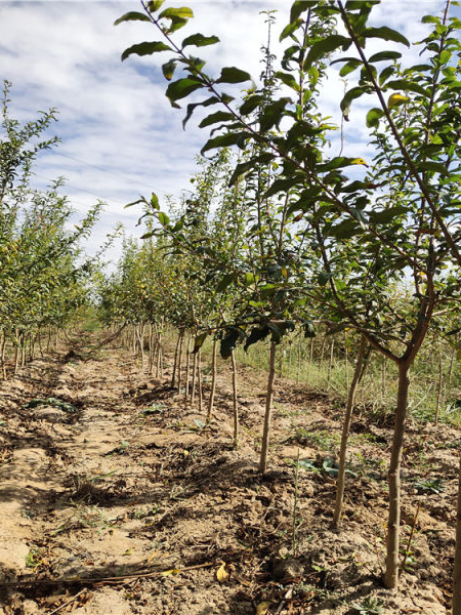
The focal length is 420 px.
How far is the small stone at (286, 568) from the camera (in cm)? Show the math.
Opposite edges: (272, 569), (304, 569)
Physical size: about 23.5 cm
Apparent size = 304 - 272 = 32 px
Distance = focal length * physical size / apparent size = 420 * 23.5 / 32 = 308.4 cm
